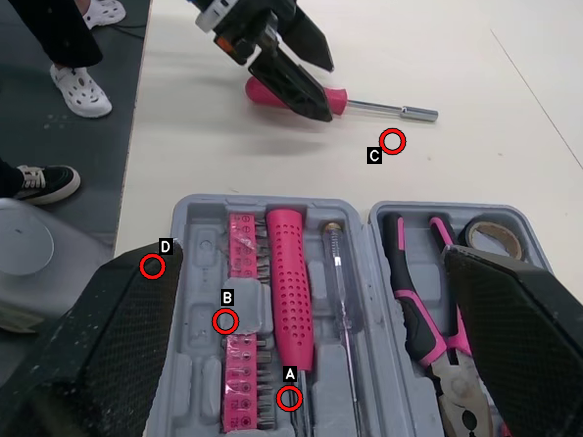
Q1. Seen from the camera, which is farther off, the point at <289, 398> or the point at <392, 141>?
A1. the point at <392, 141>

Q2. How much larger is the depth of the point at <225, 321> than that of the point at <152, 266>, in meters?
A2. 0.126 metres

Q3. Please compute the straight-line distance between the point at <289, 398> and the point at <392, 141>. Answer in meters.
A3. 0.224 metres

